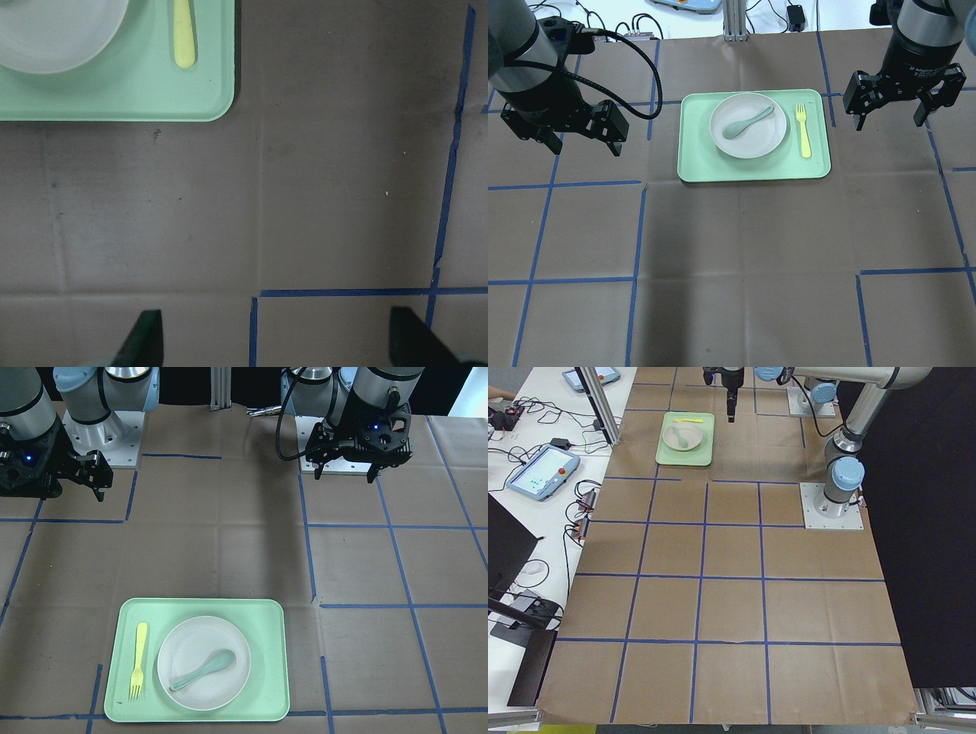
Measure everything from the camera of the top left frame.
Operator: Estimate the camera's range to the fork handle near x=183, y=29. (Unit: m)
Robot: The fork handle near x=183, y=29 sits about 0.400 m away.
Operator: What's the range from the camera to point x=388, y=243? (Unit: m)
Robot: I'd say 0.474 m.
Operator: Depth of point x=138, y=308 from the viewer? (Unit: m)
Robot: Close to 0.490 m.
Operator: How much distance lies between point x=42, y=71 and the fork handle near x=183, y=29, point to point? (Unit: m)
Robot: About 0.155 m apart.
Operator: how far is point x=138, y=308 from point x=334, y=259 in real life
(Unit: m)
Robot: I get 0.262 m.
